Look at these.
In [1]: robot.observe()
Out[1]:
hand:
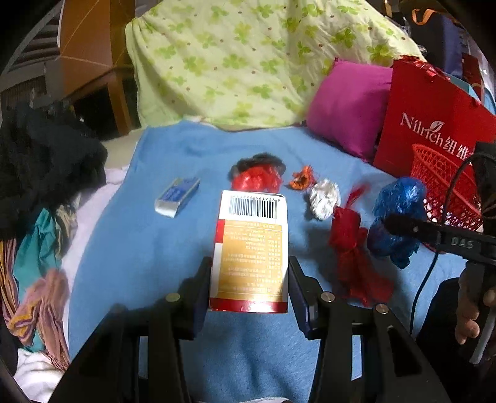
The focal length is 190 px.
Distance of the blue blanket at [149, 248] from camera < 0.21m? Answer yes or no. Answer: No.
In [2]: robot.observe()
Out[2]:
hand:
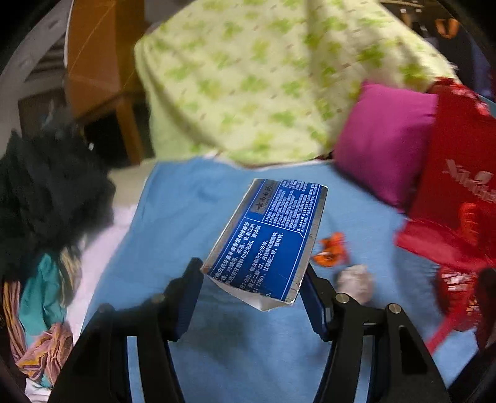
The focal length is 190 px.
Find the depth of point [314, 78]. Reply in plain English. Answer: 0.704m or so.
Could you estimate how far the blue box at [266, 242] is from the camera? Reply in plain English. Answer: The depth is 0.107m.
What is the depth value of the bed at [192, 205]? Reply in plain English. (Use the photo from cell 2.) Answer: About 0.534m from the camera.
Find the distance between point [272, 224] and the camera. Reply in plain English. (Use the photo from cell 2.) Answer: Looks like 0.115m.
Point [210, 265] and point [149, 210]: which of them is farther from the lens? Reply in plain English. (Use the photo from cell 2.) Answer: I think point [149, 210].
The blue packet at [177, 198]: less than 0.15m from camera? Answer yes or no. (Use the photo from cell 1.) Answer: No.
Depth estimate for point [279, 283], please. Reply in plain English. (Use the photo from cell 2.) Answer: 0.090m, roughly.
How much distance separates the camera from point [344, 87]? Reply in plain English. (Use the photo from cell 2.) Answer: Approximately 0.590m.
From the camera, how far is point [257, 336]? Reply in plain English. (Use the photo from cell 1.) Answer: 0.188m from the camera.
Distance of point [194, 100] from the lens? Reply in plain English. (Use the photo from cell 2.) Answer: Close to 0.746m.
